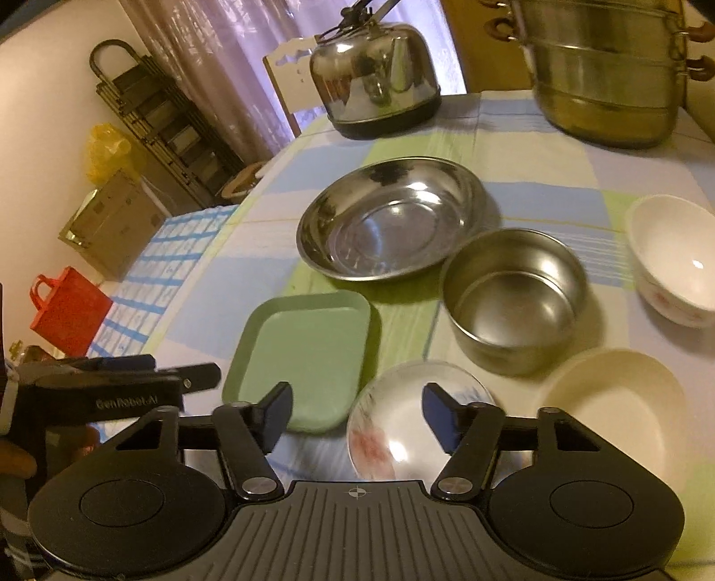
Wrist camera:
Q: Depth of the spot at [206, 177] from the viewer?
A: The spot at [206, 177] sits about 6.7 feet away.
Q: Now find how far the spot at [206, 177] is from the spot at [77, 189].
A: Somewhere around 3.1 feet.
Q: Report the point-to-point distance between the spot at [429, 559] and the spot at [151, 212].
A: That's roughly 6.0 feet.
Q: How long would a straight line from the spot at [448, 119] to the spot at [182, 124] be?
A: About 6.9 feet apart.
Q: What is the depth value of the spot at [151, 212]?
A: Around 4.7 feet.
